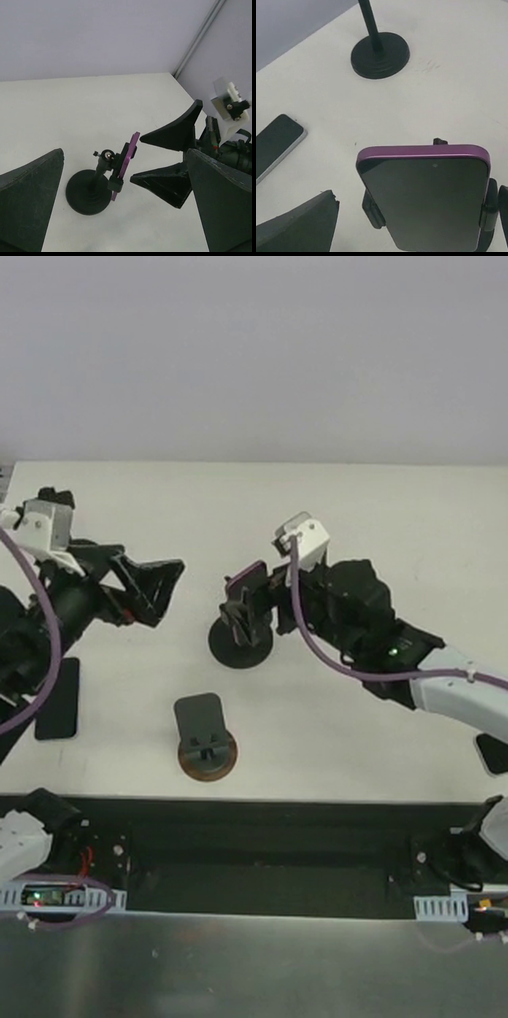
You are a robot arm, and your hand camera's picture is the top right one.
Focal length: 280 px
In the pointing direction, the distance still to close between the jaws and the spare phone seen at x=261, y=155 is 20.5 cm.
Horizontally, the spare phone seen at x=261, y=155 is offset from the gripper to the left.
